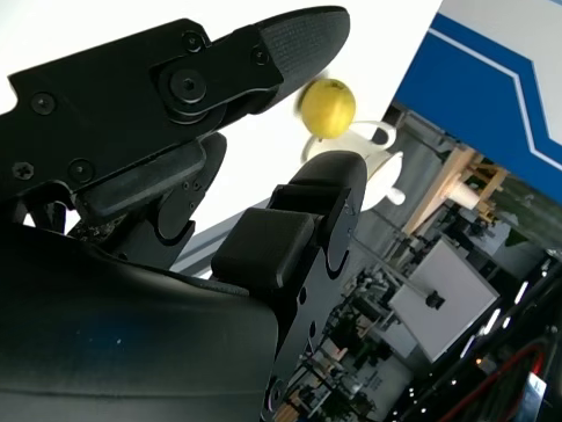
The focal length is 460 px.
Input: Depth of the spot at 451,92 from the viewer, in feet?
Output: 4.3 feet
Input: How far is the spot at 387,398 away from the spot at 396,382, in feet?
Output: 0.8 feet
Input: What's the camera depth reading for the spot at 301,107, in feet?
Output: 1.6 feet
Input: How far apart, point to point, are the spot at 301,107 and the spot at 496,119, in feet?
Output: 3.2 feet
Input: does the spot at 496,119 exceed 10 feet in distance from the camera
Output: No
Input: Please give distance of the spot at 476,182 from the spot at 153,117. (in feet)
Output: 5.8 feet
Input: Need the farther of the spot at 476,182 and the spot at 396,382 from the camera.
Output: The spot at 396,382
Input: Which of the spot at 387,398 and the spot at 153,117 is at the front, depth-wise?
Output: The spot at 153,117
